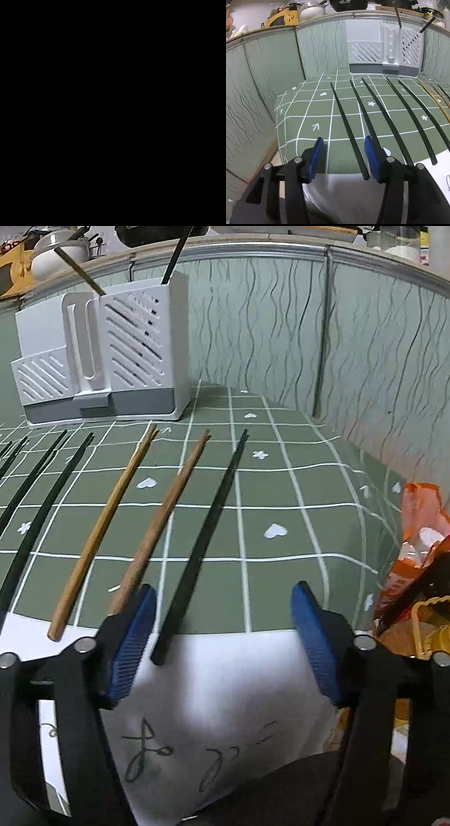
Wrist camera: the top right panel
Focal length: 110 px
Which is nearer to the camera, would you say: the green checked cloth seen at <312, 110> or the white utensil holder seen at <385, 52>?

The closer one is the green checked cloth.

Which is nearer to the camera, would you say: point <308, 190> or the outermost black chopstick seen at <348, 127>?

The closer one is point <308, 190>.

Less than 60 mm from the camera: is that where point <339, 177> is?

no

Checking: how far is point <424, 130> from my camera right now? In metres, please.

That's 0.128 m.

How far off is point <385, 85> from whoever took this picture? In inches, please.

About 9.6 in from the camera.

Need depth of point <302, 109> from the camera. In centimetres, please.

I'd estimate 20.1 cm.

